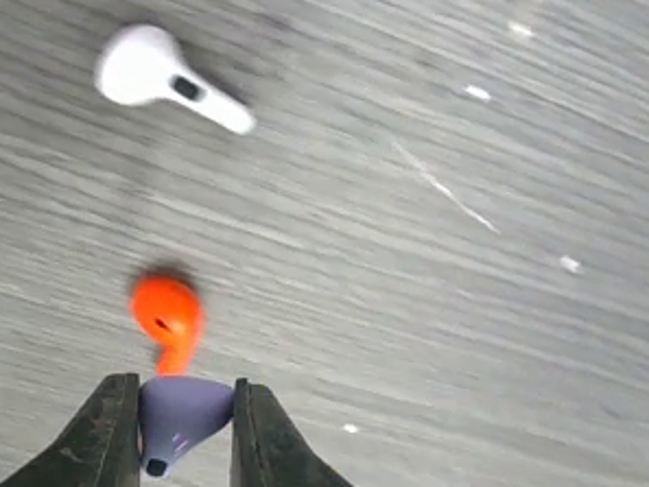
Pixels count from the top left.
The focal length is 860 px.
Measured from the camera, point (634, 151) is 20.2 centimetres away.
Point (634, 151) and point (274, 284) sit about 8.5 centimetres from each other.
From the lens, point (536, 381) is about 24.1 centimetres away.
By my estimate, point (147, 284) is 19.3 centimetres from the camera.
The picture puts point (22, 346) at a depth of 20.3 centimetres.
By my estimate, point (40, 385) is 21.2 centimetres from the camera.
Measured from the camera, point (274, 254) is 20.0 centimetres away.
